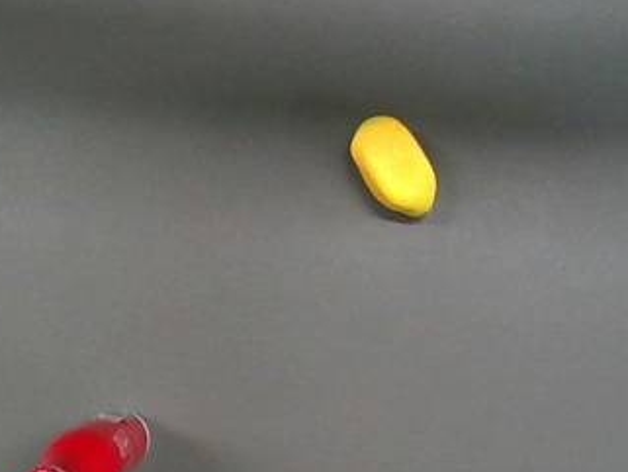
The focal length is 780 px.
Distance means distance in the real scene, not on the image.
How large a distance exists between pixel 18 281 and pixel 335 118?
0.964 ft

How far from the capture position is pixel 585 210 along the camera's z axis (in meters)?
0.638

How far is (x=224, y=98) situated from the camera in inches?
25.30

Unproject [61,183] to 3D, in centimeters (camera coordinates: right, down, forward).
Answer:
(-20.8, -4.3, 64.0)

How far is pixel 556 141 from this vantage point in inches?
25.26

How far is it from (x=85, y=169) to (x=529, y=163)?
36.2cm

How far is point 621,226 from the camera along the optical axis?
637mm

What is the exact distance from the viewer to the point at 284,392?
0.631 metres

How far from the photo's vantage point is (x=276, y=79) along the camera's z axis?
2.112 ft

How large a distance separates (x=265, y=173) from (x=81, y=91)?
165mm

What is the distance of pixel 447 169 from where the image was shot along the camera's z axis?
0.641 meters

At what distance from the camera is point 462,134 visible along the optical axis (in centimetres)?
64.4

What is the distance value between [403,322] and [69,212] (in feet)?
0.949

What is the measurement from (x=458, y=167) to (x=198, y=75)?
0.738 ft

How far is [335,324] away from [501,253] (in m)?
0.147

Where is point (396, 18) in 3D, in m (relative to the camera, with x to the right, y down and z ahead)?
(0.066, -0.175, 0.648)

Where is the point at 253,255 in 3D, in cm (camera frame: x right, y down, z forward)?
(-5.0, 1.6, 63.6)

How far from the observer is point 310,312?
634 mm
